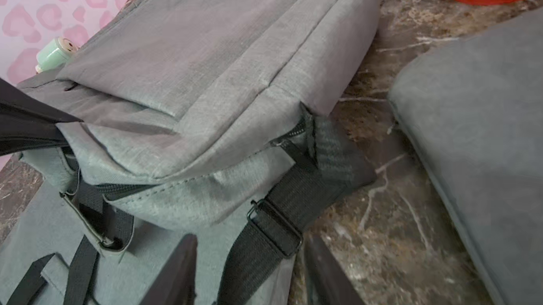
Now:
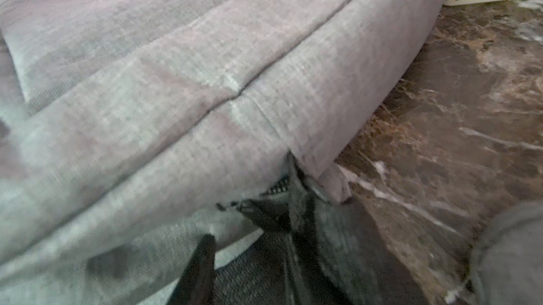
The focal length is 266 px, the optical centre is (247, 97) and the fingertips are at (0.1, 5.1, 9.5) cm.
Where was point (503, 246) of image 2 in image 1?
[396, 84]
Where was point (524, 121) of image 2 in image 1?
[407, 35]
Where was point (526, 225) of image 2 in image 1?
[405, 71]
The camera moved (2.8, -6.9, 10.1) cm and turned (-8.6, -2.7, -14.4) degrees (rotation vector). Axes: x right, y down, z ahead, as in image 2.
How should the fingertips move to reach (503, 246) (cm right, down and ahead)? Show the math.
Same point in image 1: (396, 84)
Lens distortion: small
Corrected for the turn = (396, 84) rotated by (8.6, 2.7, 14.4) degrees = (418, 84)
Disparity in y = 84 - 246 = -162 px
Pixels from centre = 84 - 97 = -13 px
Depth = (focal length * move down - pixels from centre * move ahead) / disparity = (266 * (-6.9) - (-13) * 10.1) / (-162) = (-1835.4 - (-131.3)) / (-162) = -1704.1 / (-162) = 10.5 cm
Right of the camera: about 10.1 cm
Down from the camera: about 5.5 cm
From the fingertips = (right, down, depth) - fingertips = (10.1, 5.5, 10.5) - (0.1, 5.1, 9.5) = (10.0, 0.4, 1.0) cm
Would the fingertips close on that exact spot? no
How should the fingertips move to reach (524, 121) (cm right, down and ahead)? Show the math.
Same point in image 1: (407, 35)
Lens distortion: small, but non-square pixels can throw off triangulation
Depth by eye: about 15.8 cm
Right of the camera = (x - centre x) * depth / focal length = (524 - 247) * 15.8 / 266 = 16.5 cm
Down from the camera = (y - centre y) * depth / focal length = (121 - 97) * 15.8 / 266 = 1.4 cm
From the fingertips = (right, down, depth) - fingertips = (16.5, 1.4, 15.8) - (0.1, 5.1, 9.5) = (16.4, -3.7, 6.3) cm
Would the fingertips close on that exact spot? no
